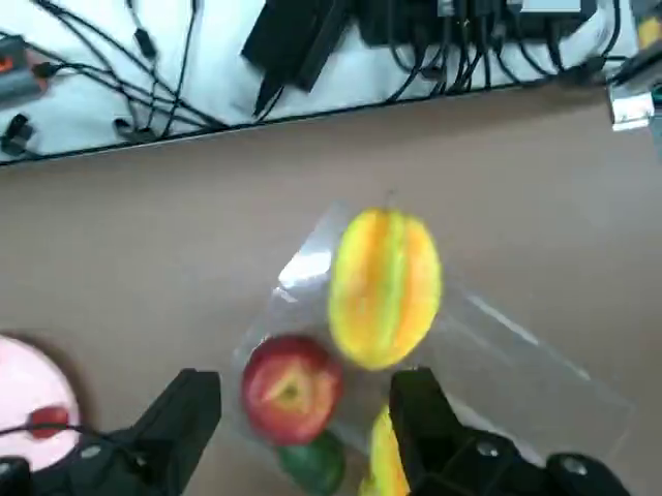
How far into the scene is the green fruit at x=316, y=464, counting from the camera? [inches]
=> about 13.8in
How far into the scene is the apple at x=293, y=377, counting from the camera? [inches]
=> about 11.1in
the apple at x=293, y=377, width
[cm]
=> about 6.9cm
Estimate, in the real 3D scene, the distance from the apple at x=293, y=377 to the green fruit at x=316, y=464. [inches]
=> about 4.8in
